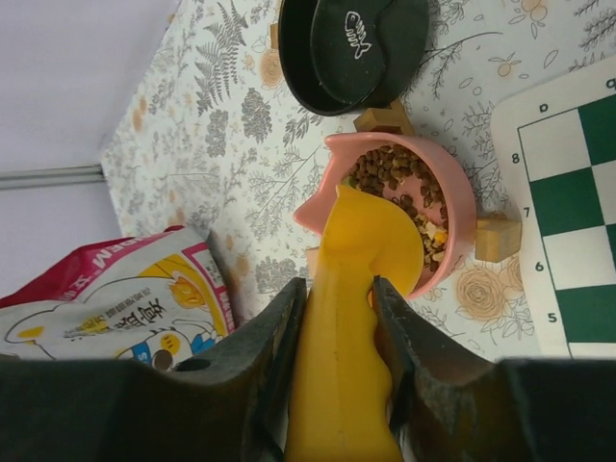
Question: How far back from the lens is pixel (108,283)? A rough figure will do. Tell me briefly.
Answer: Pixel (108,283) has a depth from the camera of 472 millimetres.

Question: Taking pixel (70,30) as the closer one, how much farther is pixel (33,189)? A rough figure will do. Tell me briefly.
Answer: Depth-wise, pixel (33,189) exceeds pixel (70,30) by 333 millimetres.

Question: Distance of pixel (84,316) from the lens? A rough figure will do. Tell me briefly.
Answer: The estimated depth of pixel (84,316) from the camera is 444 millimetres.

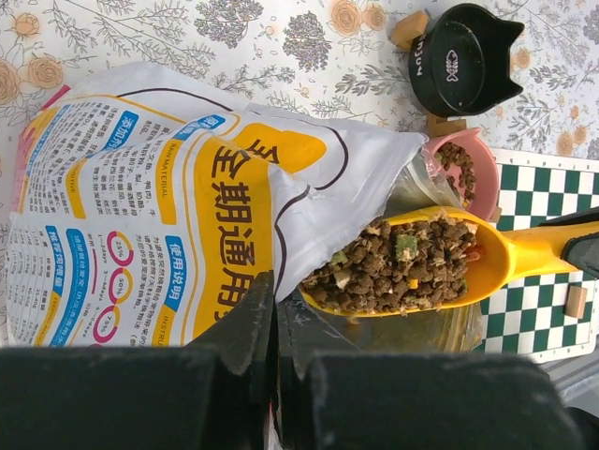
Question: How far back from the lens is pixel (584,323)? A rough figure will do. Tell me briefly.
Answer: Pixel (584,323) has a depth from the camera of 720 millimetres.

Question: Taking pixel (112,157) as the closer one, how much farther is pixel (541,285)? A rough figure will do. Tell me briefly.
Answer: Depth-wise, pixel (541,285) exceeds pixel (112,157) by 470 millimetres.

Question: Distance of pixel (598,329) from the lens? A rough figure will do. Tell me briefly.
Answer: The estimated depth of pixel (598,329) from the camera is 741 millimetres.

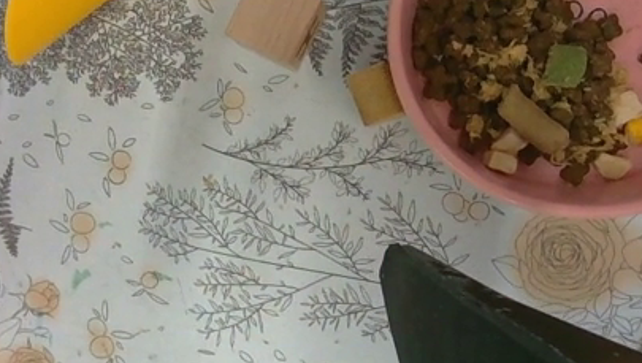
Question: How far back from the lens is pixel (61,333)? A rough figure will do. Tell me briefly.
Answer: Pixel (61,333) has a depth from the camera of 323 millimetres.

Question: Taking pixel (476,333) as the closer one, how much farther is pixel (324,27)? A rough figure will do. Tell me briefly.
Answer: Depth-wise, pixel (324,27) exceeds pixel (476,333) by 198 millimetres.

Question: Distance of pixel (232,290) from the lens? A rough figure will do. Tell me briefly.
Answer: The estimated depth of pixel (232,290) from the camera is 315 millimetres.

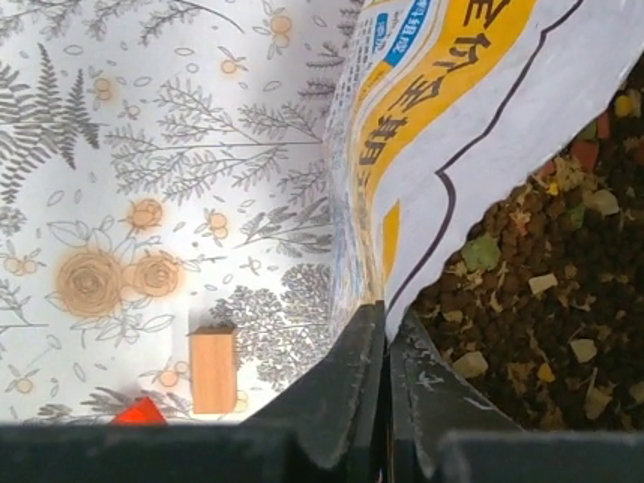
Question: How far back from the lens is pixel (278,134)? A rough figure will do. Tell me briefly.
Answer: Pixel (278,134) has a depth from the camera of 419 millimetres.

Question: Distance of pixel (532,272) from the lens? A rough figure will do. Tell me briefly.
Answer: The estimated depth of pixel (532,272) from the camera is 288 millimetres.

